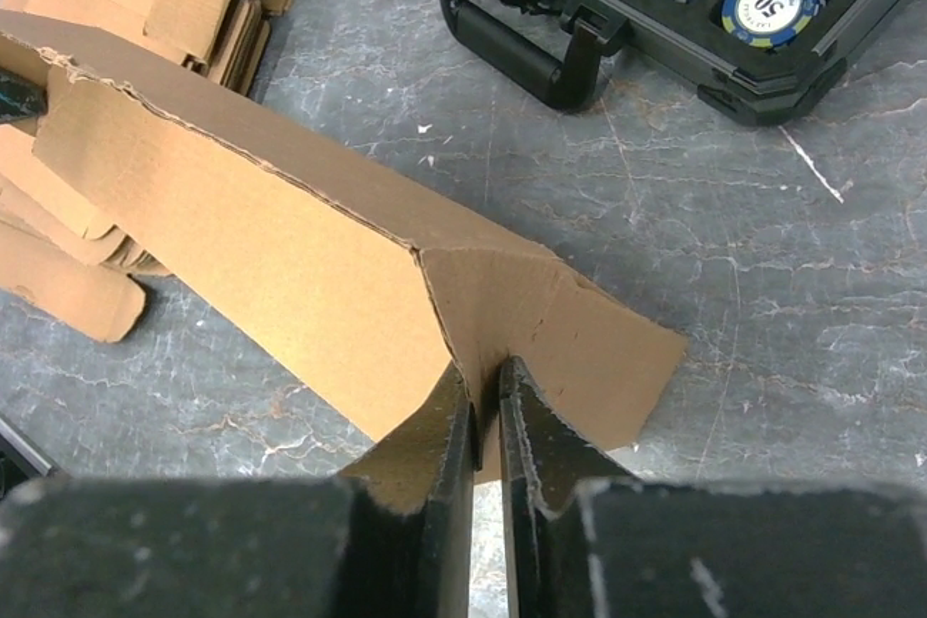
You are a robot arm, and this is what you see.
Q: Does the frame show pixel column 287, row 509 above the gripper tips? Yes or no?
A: No.
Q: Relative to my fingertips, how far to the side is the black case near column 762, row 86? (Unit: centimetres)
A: Right: 12.0 centimetres.
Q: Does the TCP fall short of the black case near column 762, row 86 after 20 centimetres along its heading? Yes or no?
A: No.
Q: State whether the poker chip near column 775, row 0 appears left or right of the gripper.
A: Right.
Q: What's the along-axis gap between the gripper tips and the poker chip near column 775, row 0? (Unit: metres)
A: About 0.199 metres.
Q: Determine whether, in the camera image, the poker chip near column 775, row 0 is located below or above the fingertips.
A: Above.
